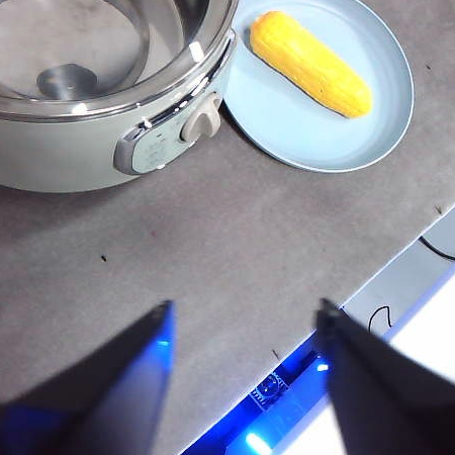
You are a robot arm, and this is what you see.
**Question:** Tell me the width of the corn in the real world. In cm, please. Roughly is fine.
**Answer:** About 4 cm.

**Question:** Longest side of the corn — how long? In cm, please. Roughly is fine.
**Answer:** About 14 cm.

